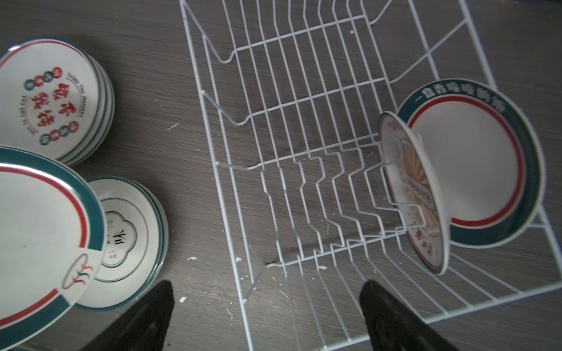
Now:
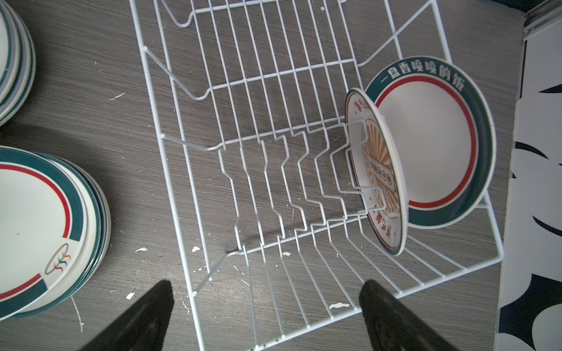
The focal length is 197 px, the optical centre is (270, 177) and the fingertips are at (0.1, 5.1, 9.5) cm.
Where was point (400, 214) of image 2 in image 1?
[441, 232]
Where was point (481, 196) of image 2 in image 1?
[534, 215]
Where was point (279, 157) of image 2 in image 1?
[313, 174]
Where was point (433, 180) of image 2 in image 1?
[479, 197]
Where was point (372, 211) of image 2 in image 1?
[411, 228]
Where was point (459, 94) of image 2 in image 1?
[500, 115]
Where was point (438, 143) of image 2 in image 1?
[481, 162]
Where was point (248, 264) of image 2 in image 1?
[286, 276]
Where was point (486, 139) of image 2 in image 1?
[532, 160]
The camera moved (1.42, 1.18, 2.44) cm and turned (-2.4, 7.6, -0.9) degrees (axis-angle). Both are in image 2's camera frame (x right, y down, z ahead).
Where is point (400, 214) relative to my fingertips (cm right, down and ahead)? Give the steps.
Same point in image 1: (441, 232)
Lens distortion: small
With the camera's turn undone = (441, 232) rotated by (2.4, -7.6, 0.9) degrees = (398, 221)
Shift in y = 221 - 214 = 7 px, too small to triangulate
Depth ≈ 16.4 cm
Right of the camera ≈ 10.9 cm
Down from the camera ≈ 2.9 cm
From the fingertips = (right, down, depth) - fingertips = (10.9, 2.9, 16.4) - (0.1, 5.1, 9.5) = (10.8, -2.2, 6.9) cm
Between the fingers? no
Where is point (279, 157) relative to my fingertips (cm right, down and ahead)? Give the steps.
Same point in image 1: (313, 174)
Lens distortion: small
With the camera's turn undone = (313, 174) rotated by (2.4, -7.6, 0.9) degrees = (286, 166)
Shift in y = 166 - 157 = 9 px, too small to triangulate
Depth ≈ 31.0 cm
Right of the camera ≈ 1.3 cm
Down from the camera ≈ -3.0 cm
From the fingertips = (right, down, depth) - fingertips = (1.3, -3.0, 31.0) - (0.1, 5.1, 9.5) = (1.2, -8.1, 21.5) cm
Between the fingers? no
